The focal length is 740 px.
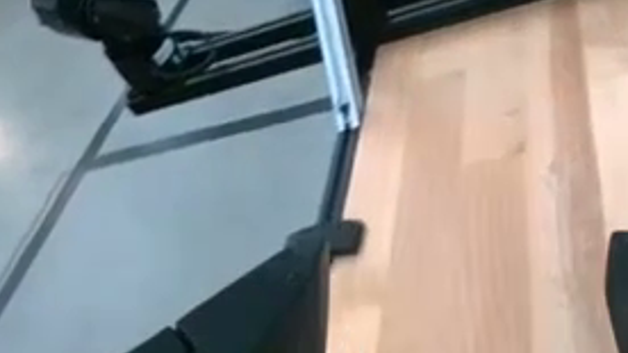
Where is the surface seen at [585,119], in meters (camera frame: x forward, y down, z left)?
(0.486, -0.039, -0.187)

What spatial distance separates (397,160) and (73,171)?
2.164m

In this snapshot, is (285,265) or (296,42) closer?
(285,265)

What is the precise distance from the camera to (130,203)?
226.3 centimetres

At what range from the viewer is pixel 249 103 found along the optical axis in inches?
93.23

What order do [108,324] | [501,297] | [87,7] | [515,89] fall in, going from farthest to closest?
[108,324], [87,7], [515,89], [501,297]

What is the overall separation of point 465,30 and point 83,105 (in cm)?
247.2

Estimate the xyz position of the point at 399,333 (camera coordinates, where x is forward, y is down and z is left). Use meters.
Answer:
(0.443, 0.094, -0.052)

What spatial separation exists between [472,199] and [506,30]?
0.185 metres

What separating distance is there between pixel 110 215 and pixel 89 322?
0.407 meters

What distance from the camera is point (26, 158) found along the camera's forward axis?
2780 mm

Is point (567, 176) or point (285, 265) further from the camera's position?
point (567, 176)

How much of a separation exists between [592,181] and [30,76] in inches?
127.59

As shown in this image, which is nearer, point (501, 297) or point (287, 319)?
point (287, 319)

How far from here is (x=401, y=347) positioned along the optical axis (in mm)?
435

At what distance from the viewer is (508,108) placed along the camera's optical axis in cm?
53.1

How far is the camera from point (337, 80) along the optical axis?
24.13 inches

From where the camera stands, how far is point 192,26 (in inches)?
118.03

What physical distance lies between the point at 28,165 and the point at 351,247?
2465 millimetres

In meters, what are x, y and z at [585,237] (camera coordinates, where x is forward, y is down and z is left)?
(0.423, 0.037, -0.162)

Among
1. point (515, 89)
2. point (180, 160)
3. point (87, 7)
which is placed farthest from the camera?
point (180, 160)

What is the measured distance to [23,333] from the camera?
2046 millimetres

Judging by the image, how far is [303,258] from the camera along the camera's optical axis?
0.096 m
